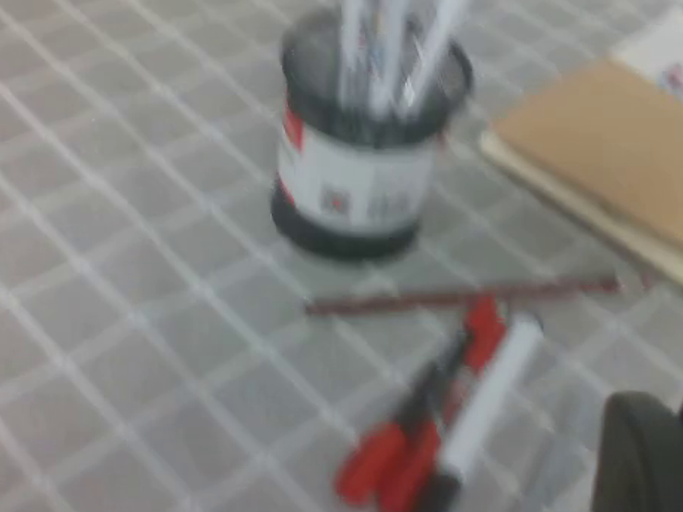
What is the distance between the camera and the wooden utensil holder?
This image doesn't seem to have a wooden utensil holder in it.
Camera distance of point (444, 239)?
Roughly 19.6 in.
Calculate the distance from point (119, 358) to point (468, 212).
Roughly 8.5 in.
